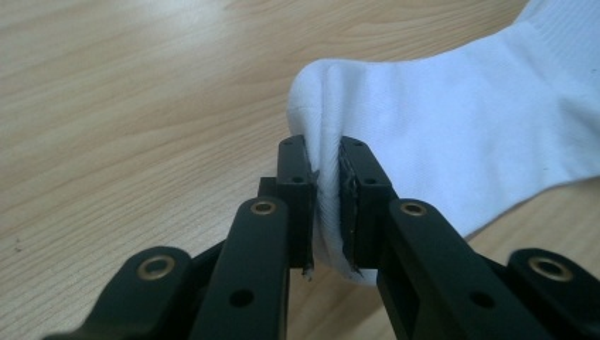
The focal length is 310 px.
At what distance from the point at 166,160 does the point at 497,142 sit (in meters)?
0.16

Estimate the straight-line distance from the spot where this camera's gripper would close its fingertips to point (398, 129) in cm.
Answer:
4.6

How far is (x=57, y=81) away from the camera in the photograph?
0.519ft

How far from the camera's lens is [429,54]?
0.18 meters

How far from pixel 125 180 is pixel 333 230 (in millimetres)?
101

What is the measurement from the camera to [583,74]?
0.17 m

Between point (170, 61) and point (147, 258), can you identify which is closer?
point (147, 258)

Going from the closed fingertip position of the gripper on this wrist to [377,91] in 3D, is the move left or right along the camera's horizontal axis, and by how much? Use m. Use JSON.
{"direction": "right", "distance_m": 0.029}

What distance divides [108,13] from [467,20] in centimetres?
22.5

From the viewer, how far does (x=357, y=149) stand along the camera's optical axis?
0.322 feet

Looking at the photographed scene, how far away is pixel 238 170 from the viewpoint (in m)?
0.14

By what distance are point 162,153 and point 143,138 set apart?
0.52 inches

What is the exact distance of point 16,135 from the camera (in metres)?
0.14

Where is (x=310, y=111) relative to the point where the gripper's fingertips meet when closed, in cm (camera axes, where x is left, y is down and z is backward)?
(0.1, -1.6, -0.1)

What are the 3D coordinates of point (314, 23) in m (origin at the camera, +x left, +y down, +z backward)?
(-0.009, -0.091, -0.189)

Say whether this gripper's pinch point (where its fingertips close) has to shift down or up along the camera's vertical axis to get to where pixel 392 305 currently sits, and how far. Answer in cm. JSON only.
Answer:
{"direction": "down", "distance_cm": 3.7}

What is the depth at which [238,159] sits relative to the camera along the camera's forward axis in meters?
0.15

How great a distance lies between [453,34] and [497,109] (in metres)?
0.07

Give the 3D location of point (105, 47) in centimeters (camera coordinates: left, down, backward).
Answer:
(10.9, -6.8, -17.0)

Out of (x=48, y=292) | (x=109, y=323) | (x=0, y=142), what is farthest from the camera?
(x=0, y=142)

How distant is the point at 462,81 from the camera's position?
0.507 ft

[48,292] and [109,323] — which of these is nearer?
[109,323]

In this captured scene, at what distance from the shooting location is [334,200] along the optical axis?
0.10m

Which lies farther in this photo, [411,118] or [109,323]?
[411,118]

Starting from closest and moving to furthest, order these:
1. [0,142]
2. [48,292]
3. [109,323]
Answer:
[109,323]
[48,292]
[0,142]

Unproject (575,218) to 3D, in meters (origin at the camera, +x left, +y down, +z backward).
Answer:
(-0.133, 0.023, -0.147)

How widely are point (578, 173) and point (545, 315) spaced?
13.7cm
